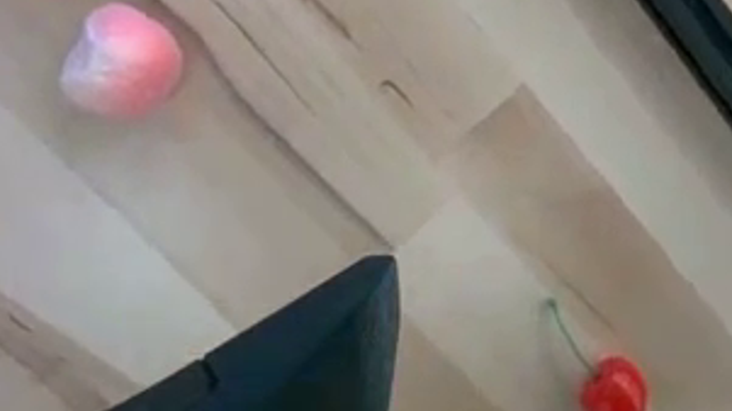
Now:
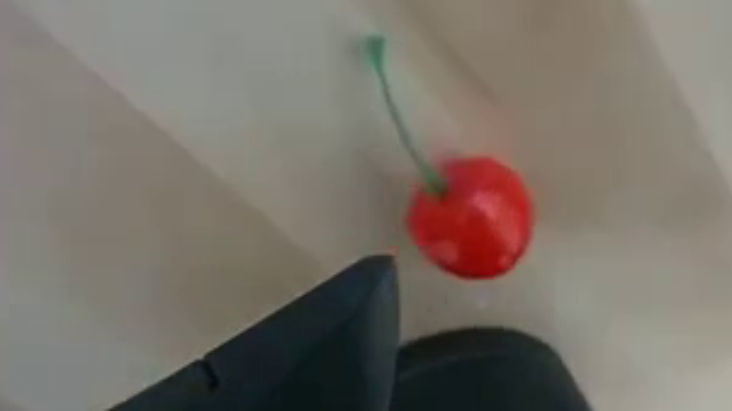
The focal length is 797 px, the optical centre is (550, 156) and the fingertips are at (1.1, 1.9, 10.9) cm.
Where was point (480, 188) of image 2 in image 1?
[616, 370]
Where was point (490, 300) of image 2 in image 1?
out of view
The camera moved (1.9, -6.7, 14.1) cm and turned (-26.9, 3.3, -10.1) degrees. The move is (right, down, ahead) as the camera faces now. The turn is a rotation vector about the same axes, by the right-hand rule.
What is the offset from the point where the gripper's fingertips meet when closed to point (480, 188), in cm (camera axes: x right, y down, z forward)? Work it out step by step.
In image 1: (616, 370)
Lens distortion: small
Corrected for the turn = (616, 370) rotated by (26.9, -3.3, 10.1) degrees = (564, -6)
Parallax in y = -6 - 188 = -194 px
Pixels from centre = -6 - 156 = -162 px
Depth = (focal length * move down - pixels from centre * move ahead) / parallax = (797 * (-6.7) - (-162) * 14.1) / (-194) = (-5339.9 - (-2284.2)) / (-194) = -3055.7 / (-194) = 15.8 cm
Right of the camera = (x - centre x) * depth / focal length = (480 - 550) * 15.8 / 797 = -1.4 cm
Down from the camera = (y - centre y) * depth / focal length = (188 - 156) * 15.8 / 797 = 0.6 cm
From the fingertips = (right, down, depth) - fingertips = (-1.4, 0.6, 15.8) - (1.1, 1.9, 10.9) = (-2.5, -1.3, 4.9) cm
Would closing now pinch that exact spot? no
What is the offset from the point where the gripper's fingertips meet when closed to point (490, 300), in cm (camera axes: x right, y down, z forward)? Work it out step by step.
In image 1: out of view, so can't triangulate
Depth by eye: about 20.0 cm
Right of the camera = (x - centre x) * depth / focal length = (490 - 550) * 20.0 / 797 = -1.5 cm
Down from the camera = (y - centre y) * depth / focal length = (300 - 156) * 20.0 / 797 = 3.6 cm
From the fingertips = (right, down, depth) - fingertips = (-1.5, 3.6, 20.0) - (1.1, 1.9, 10.9) = (-2.6, 1.7, 9.1) cm
Would closing now pinch that exact spot? no
